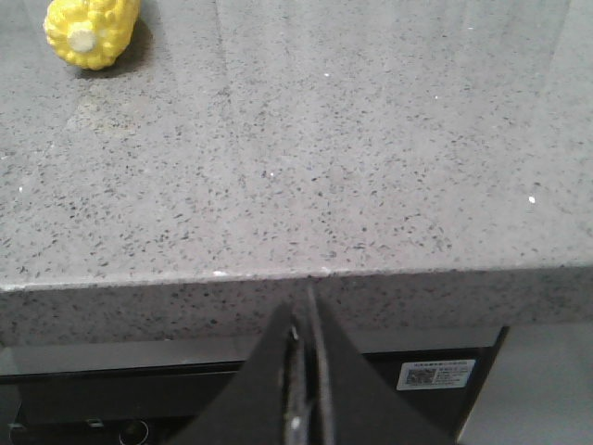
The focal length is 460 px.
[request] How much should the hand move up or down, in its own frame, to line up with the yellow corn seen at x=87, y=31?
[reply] 0.075 m up
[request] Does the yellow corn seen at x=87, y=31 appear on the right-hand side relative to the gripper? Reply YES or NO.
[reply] NO
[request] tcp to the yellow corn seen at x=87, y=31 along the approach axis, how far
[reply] 0.196 m
